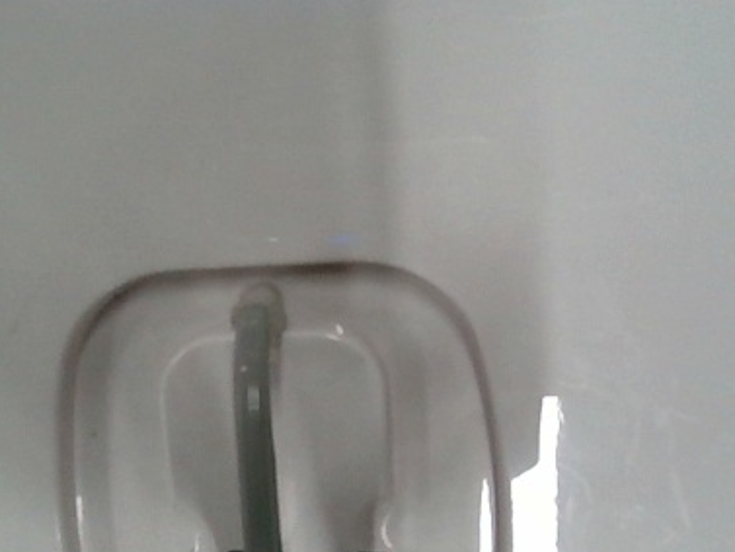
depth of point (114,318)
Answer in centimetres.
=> 16.9 cm or so.
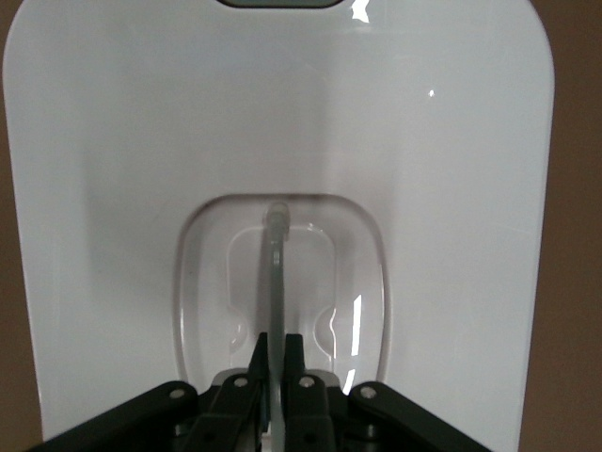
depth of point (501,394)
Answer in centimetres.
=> 17.3 cm or so.
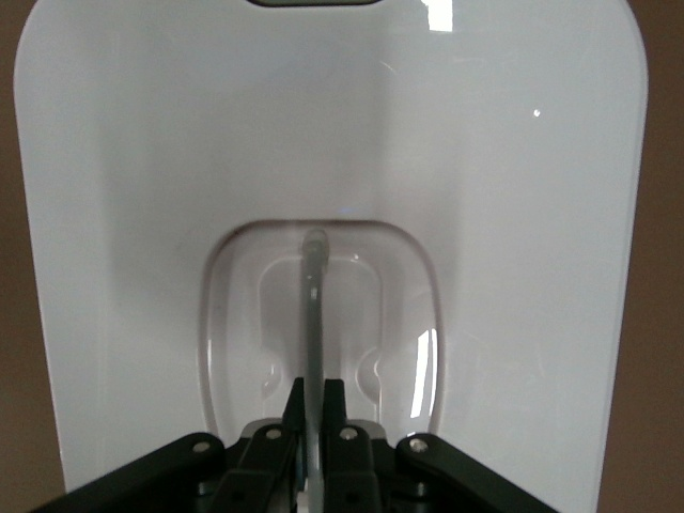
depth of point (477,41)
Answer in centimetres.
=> 14.3 cm or so.
